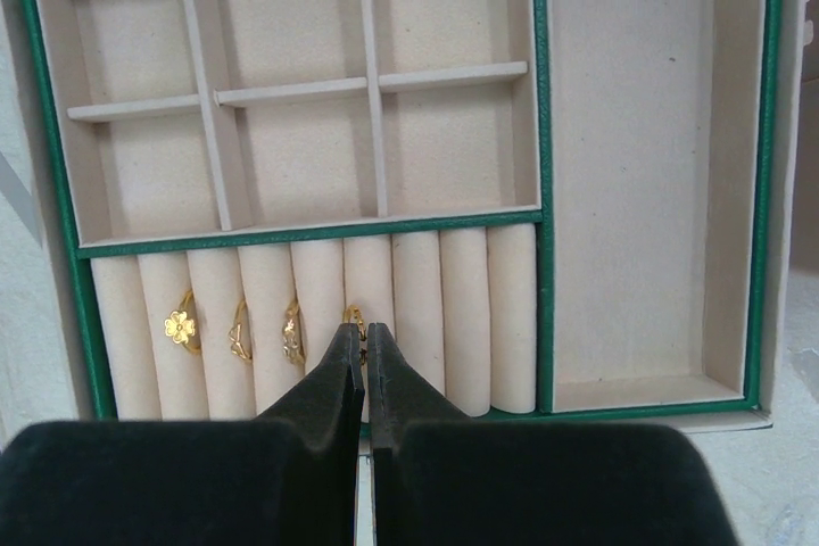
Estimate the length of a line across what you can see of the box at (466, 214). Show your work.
Real size: about 21.6 cm
Endpoints: (61, 214), (788, 214)
Size in the image = 788 - 61 = 727 px
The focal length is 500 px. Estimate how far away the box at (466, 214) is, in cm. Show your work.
Depth = focal length * real size / size in the image = 500 * 21.6 / 727 = 14.9 cm
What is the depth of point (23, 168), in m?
0.205
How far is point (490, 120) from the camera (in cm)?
16.0
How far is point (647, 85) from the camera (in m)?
0.158
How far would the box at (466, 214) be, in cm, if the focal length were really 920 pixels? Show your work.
Depth = focal length * real size / size in the image = 920 * 21.6 / 727 = 27.3 cm
